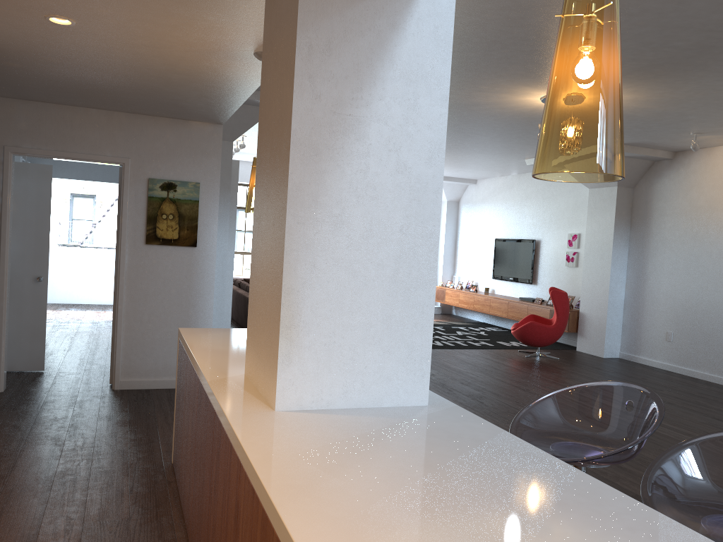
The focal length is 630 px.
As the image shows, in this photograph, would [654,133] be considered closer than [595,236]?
Yes

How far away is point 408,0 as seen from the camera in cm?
228

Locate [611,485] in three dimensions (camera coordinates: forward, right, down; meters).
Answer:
(4.08, 1.63, 1.39)

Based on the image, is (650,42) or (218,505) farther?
(650,42)

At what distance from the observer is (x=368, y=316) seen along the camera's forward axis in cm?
230

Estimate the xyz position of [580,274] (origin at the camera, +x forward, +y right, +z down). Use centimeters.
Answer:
(1030, 359, 5)

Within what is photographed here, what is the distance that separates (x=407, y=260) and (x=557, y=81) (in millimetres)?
1354

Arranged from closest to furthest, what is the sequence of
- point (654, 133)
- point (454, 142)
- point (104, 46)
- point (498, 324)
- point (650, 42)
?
1. point (104, 46)
2. point (650, 42)
3. point (654, 133)
4. point (454, 142)
5. point (498, 324)

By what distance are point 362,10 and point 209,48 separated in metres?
1.57

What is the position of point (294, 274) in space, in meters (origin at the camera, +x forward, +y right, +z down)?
(2.19, -0.23, 0.01)

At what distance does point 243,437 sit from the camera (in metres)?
1.89

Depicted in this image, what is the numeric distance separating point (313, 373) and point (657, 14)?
10.6 ft

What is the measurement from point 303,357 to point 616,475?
9.93ft

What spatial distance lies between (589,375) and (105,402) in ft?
18.5

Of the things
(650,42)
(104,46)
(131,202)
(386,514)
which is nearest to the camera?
(386,514)

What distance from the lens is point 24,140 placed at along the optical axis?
5.32 meters

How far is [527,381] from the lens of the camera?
23.7ft

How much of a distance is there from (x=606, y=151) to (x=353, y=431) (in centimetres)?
132

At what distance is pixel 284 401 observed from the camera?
7.25ft

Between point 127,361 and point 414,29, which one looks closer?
point 414,29

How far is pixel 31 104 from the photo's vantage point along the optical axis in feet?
17.5

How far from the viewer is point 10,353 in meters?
6.10

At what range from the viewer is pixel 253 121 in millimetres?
7024
